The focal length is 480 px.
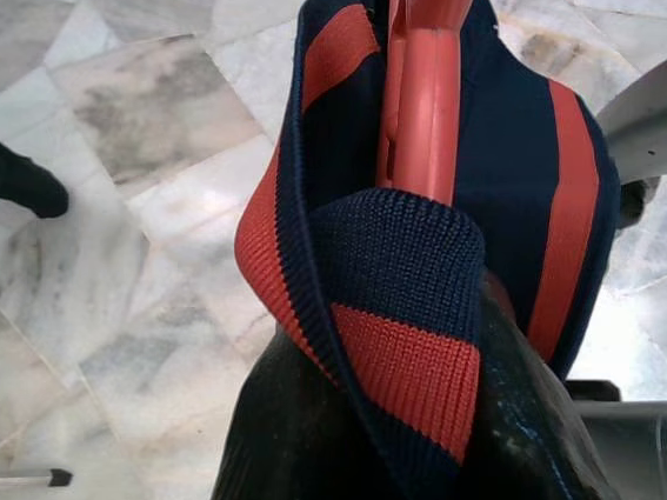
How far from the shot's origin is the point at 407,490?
53 millimetres

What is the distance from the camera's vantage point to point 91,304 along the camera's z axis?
35.60 inches

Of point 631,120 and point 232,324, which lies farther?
point 232,324

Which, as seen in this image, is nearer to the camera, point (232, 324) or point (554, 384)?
point (554, 384)

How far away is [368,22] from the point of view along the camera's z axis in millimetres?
101

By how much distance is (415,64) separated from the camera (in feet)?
0.241

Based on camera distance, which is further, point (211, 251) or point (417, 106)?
point (211, 251)

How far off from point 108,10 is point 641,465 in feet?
3.967

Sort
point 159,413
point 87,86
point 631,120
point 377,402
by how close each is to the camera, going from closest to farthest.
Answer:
1. point 377,402
2. point 631,120
3. point 159,413
4. point 87,86

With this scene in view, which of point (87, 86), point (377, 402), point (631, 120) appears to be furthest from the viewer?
point (87, 86)

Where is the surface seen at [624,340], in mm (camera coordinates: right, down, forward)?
(480, 149, 761)

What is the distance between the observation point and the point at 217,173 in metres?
0.930

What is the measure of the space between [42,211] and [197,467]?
539 mm

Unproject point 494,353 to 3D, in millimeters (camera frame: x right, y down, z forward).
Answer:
(20, 13, 59)

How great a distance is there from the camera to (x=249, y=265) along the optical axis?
7.0 cm

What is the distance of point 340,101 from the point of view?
0.316ft

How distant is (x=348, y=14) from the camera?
10.0cm

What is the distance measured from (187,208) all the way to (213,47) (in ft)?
1.156

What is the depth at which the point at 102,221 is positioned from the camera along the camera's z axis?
3.074 ft

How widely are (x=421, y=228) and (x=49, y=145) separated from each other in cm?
112.1

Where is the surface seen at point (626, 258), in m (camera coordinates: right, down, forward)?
(0.500, 0.014, 0.786)

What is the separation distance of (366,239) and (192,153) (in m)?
0.948

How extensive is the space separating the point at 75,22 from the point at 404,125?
1.220 metres
